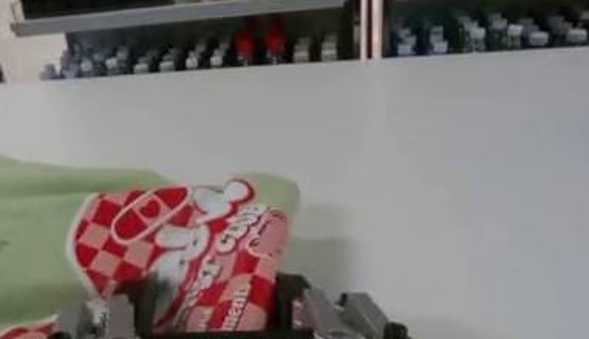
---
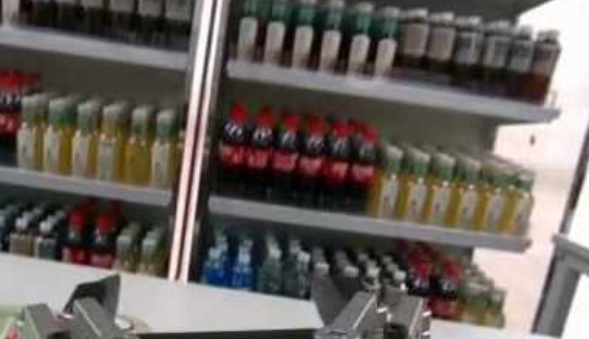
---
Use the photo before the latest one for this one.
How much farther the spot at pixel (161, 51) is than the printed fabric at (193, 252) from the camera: 49.7 inches.
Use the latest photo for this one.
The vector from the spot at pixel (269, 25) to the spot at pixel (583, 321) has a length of 71.9 inches.
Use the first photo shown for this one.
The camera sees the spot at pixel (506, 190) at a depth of 11.2 inches.
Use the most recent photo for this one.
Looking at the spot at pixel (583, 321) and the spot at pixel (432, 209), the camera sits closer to the spot at pixel (432, 209).
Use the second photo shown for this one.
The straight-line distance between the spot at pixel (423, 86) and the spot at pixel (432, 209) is 13.0 inches.
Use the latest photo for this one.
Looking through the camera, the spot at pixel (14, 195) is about 60.3 inches away.
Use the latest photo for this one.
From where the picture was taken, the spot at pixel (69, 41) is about 50.2 inches away.
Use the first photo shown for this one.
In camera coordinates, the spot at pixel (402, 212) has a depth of 10.7 inches.
